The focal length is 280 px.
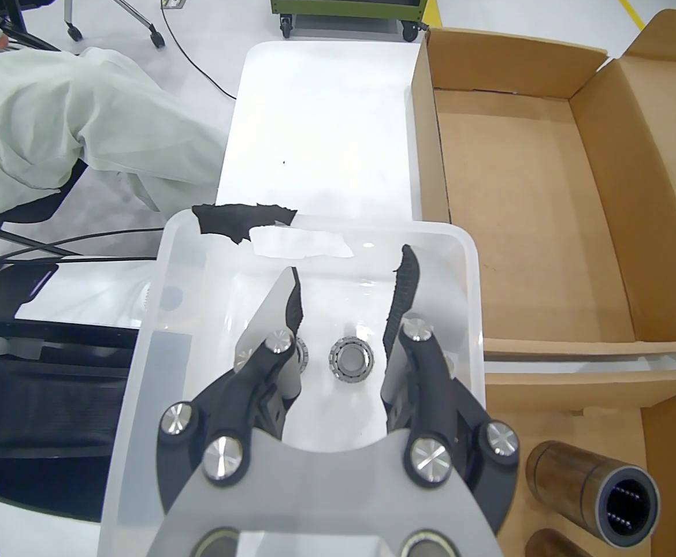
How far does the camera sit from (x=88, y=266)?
500 millimetres

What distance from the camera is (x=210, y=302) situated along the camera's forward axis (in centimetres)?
25.6

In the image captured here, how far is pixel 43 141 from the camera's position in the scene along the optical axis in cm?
36.4

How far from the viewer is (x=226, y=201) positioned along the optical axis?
28.6cm

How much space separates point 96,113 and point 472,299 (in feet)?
1.718

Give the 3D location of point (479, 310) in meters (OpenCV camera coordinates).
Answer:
(0.080, 0.019, 0.158)

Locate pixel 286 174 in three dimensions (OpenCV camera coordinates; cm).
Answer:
(-5.7, -11.2, 29.4)

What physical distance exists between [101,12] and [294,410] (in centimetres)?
207.6

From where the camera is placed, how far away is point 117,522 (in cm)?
13.1

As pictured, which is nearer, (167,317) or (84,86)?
(167,317)

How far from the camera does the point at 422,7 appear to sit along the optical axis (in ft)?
3.322

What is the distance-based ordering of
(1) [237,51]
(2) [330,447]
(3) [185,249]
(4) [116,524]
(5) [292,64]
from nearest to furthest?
(4) [116,524]
(3) [185,249]
(2) [330,447]
(5) [292,64]
(1) [237,51]

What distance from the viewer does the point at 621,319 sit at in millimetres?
244

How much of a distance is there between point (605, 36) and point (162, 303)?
2.215 meters

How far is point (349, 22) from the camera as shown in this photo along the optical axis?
3.881ft

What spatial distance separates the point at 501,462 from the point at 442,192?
0.191m

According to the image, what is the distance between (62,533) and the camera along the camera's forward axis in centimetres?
38.2

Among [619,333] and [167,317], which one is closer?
[167,317]

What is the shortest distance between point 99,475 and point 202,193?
551mm

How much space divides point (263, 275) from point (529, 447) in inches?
10.66

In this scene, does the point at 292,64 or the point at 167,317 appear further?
the point at 292,64

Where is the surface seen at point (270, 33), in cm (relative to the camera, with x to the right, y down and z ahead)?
(-30.5, -109.2, 116.0)

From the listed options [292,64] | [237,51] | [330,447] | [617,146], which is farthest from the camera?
[237,51]
